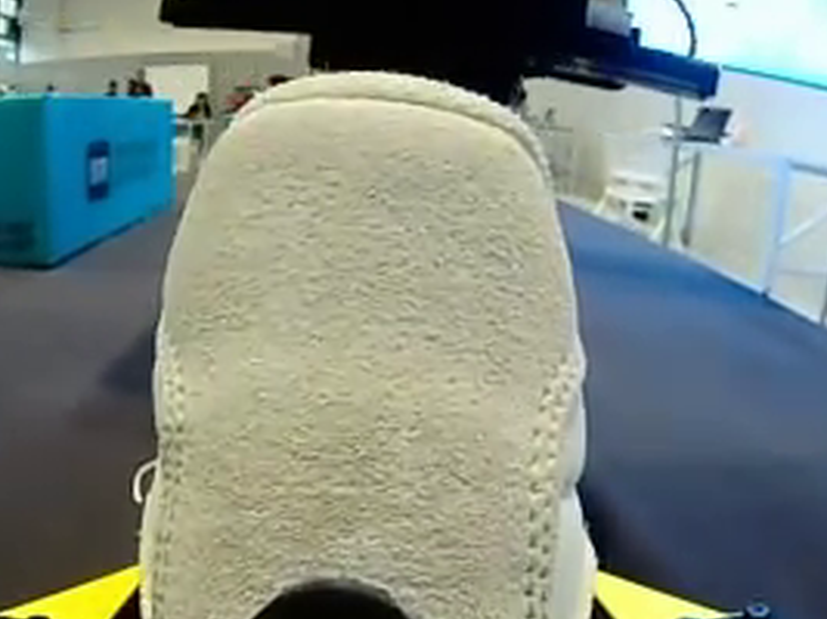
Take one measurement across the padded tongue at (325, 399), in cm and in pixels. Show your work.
Actual span: about 5.9 cm
Edges: (154, 384), (580, 422)
Apparent span = sqrt((580 - 154)^2 + (422 - 384)^2) = 428 px
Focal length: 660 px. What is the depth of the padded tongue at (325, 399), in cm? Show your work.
Depth = focal length * actual span / apparent span = 660 * 5.9 / 428 = 9.1 cm
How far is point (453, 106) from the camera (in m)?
0.091
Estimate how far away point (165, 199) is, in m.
0.775
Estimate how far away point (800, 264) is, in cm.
298.7
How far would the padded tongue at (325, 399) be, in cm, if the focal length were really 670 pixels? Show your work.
Depth = focal length * actual span / apparent span = 670 * 5.9 / 428 = 9.2 cm
